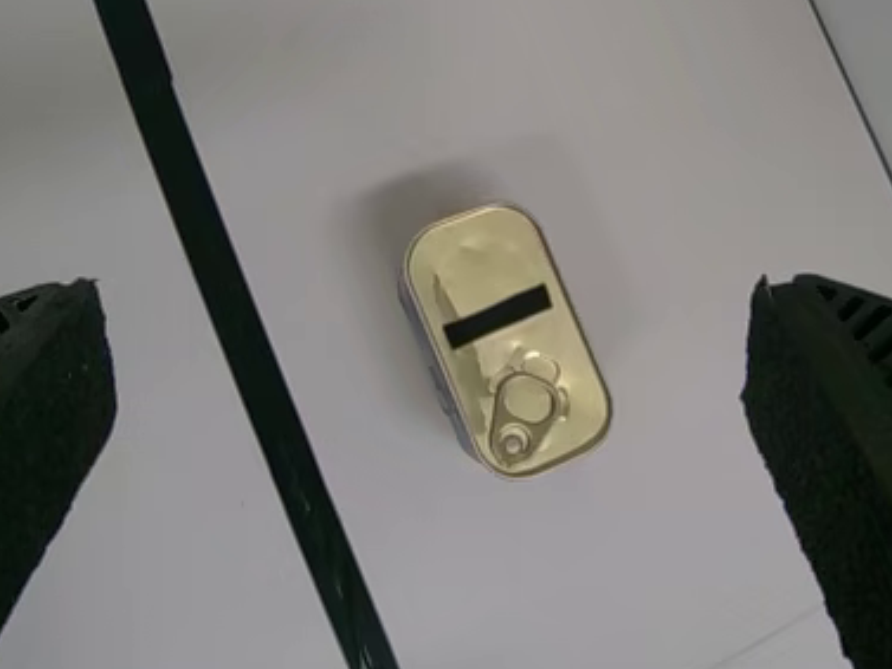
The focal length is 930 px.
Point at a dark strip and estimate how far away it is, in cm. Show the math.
Position in the image: (528, 303)
Edge pixels: (447, 339), (548, 294)
Apparent size = √((548 − 447)² + (339 − 294)²) = 111 px
Real size ≈ 4.3 cm
Depth = focal length × real size / apparent size = 930 × 4.3 / 111 = 36.0 cm
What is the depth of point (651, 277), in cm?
41.6
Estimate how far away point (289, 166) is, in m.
0.390
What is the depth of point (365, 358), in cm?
38.2
